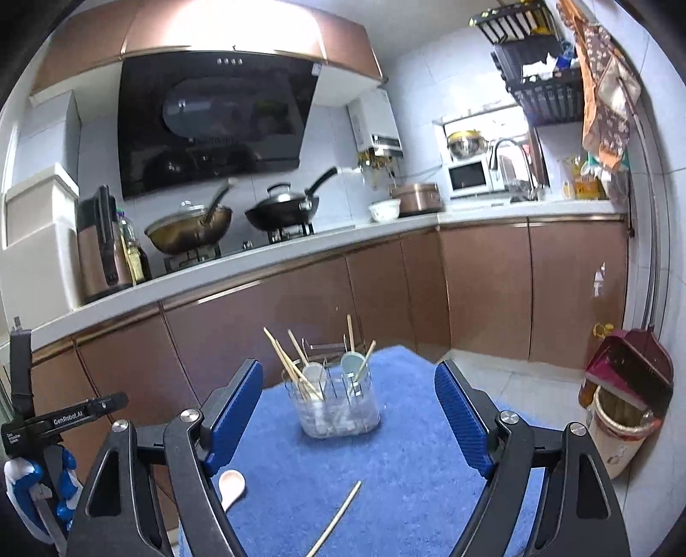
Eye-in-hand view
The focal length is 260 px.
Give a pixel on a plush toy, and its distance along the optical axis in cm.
Not in this picture

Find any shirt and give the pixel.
Not in this picture

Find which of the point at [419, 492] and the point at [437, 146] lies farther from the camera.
point at [437, 146]

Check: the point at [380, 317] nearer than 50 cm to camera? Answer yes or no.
No

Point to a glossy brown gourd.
Glossy brown gourd not visible

